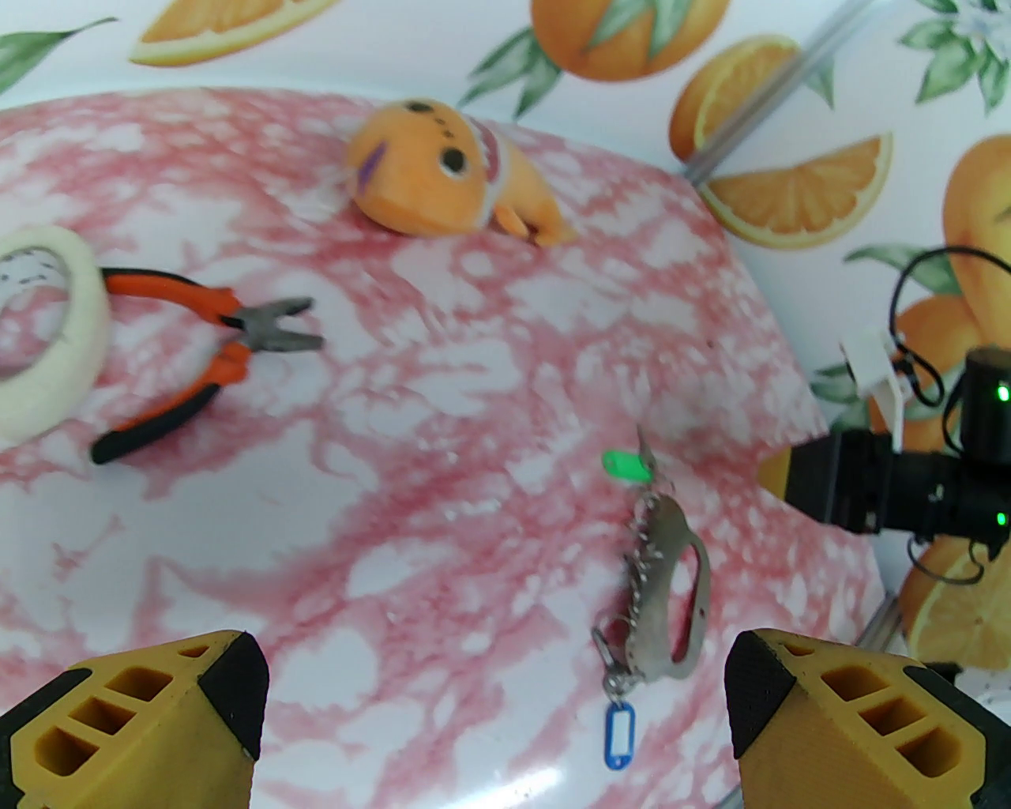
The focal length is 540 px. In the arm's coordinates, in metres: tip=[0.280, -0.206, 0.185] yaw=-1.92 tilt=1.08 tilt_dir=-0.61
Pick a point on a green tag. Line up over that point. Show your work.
Green tag: pixel (619, 464)
Where the gripper would land: (310, 671)
Gap right in the image ≈ 0.205 m
Gap up in the image ≈ 0.152 m
Image right, in the arm's axes = (cos(yaw), sin(yaw)) = (cos(-1.92), sin(-1.92)) = (-0.342, -0.940)
Image up, in the arm's axes = (-sin(yaw), cos(yaw)) = (0.940, -0.342)
Move = gap right × image right + gap up × image up = 0.205 × (-0.342, -0.940) + 0.152 × (0.940, -0.342) = (0.073, -0.245) m
Target = tip + move = (0.280, -0.206) + (0.073, -0.245) = (0.353, -0.451) m
Length of the move = √(0.073² + (-0.245)²) = 0.256 m
Lined up already (within 0.02 m)? 0.256 ≥ 0.02, so no
